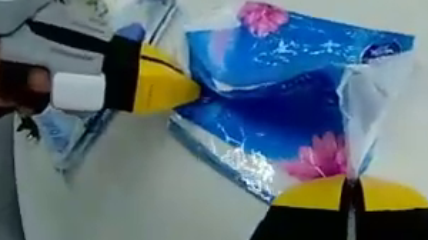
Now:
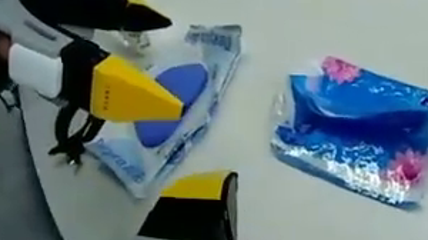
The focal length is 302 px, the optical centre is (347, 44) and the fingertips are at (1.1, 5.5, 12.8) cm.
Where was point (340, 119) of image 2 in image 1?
[233, 92]
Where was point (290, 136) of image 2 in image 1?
[188, 107]
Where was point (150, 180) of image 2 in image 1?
[70, 149]
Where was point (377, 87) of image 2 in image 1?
[298, 40]
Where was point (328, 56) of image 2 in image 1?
[248, 1]
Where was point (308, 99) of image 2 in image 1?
[202, 66]
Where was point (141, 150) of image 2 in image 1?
[76, 120]
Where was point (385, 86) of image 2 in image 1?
[316, 34]
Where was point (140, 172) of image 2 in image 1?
[66, 142]
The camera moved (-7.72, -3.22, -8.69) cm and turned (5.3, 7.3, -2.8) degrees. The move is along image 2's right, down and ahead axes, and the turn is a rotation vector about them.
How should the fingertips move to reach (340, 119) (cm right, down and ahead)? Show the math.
Match in image 1: (233, 92)
Lens distortion: small
Without the rotation = (233, 92) rotated by (-5.3, -7.3, 2.8) degrees = (181, 118)
Shift in x = 181 − 340 = -159 px
Pixels from centre = 181 − 347 = -166 px
Depth = (focal length × move right − pixels from centre × move ahead) / shift = (302 × (-7.72) − (-166) × (-8.69)) / (-159) = (-2331.44 − 1442.54) / (-159) = -3773.98 / (-159) = 23.7 cm
Right of the camera = (x − centre x) × depth / focal length = (340 − 347) × 23.7 / 302 = -0.5 cm
Down from the camera = (y − centre y) × depth / focal length = (119 − 44) × 23.7 / 302 = 5.9 cm
Offset = (right, down, depth) − fingertips = (-0.5, 5.9, 23.7) − (1.1, 5.5, 12.8) = (-1.6, 0.4, 10.9) cm
Between the fingers? no
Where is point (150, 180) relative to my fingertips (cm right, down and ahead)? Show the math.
Match in image 1: (70, 149)
Lens distortion: too large to triangulate
Estimated depth ≈ 20.8 cm
Right of the camera ≈ -17.7 cm
Down from the camera ≈ 12.2 cm
Offset = (right, down, depth) − fingertips = (-17.7, 12.2, 20.8) − (1.1, 5.5, 12.8) = (-18.8, 6.7, 8.0) cm
Between the fingers? no
